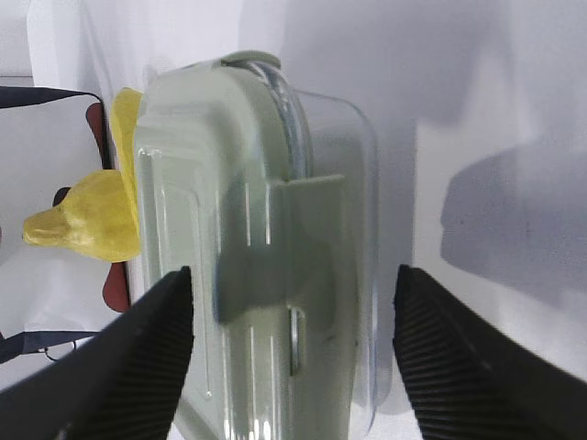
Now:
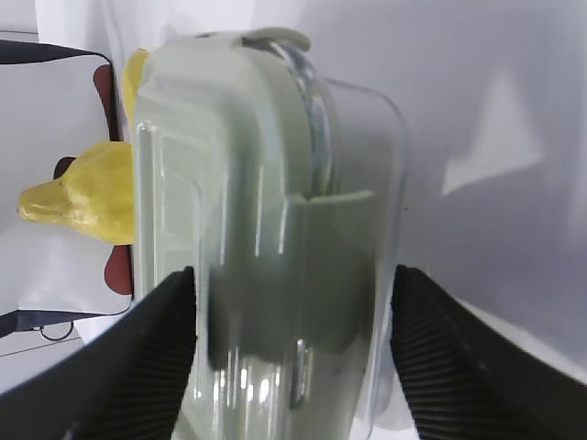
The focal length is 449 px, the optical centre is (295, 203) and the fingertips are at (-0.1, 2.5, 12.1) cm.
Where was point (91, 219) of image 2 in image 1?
[88, 239]
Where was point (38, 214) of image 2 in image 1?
[40, 238]
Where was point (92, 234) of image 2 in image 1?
[89, 253]
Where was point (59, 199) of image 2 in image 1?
[59, 223]
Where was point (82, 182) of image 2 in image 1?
[78, 207]
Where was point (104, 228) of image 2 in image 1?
[100, 247]
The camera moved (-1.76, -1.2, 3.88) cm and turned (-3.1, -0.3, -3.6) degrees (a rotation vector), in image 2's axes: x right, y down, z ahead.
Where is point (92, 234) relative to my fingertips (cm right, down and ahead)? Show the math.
In image 1: (89, 253)
Lens distortion: small
Corrected for the turn = (89, 253) rotated by (3.1, 0.3, 3.6) degrees = (91, 216)
Parallax in y = 216 - 234 = -18 px
Pixels from centre = 216 - 203 = 13 px
Depth = (focal length * move down - pixels from centre * move ahead) / parallax = (449 * (-1.2) - 13 * 3.88) / (-18) = (-538.8 - 50.44) / (-18) = -589.24 / (-18) = 32.7 cm
Right of the camera = (x - centre x) * depth / focal length = (92 - 295) * 32.7 / 449 = -14.8 cm
Down from the camera = (y - centre y) * depth / focal length = (234 - 203) * 32.7 / 449 = 2.3 cm
From the fingertips = (right, down, depth) - fingertips = (-14.8, 2.3, 32.7) - (-0.1, 2.5, 12.1) = (-14.7, -0.2, 20.6) cm
Between the fingers? no
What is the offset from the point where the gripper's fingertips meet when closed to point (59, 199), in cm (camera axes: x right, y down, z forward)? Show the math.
In image 1: (59, 223)
Lens distortion: small
Corrected for the turn = (59, 223) rotated by (3.1, 0.3, 3.6) degrees = (62, 184)
Parallax in y = 184 - 199 = -15 px
Pixels from centre = 184 - 203 = -19 px
Depth = (focal length * move down - pixels from centre * move ahead) / parallax = (449 * (-1.2) - (-19) * 3.88) / (-15) = (-538.8 - (-73.72)) / (-15) = -465.08 / (-15) = 31.0 cm
Right of the camera = (x - centre x) * depth / focal length = (59 - 295) * 31.0 / 449 = -16.3 cm
Down from the camera = (y - centre y) * depth / focal length = (199 - 203) * 31.0 / 449 = -0.3 cm
From the fingertips = (right, down, depth) - fingertips = (-16.3, -0.3, 31.0) - (-0.1, 2.5, 12.1) = (-16.2, -2.8, 18.9) cm
Between the fingers? no
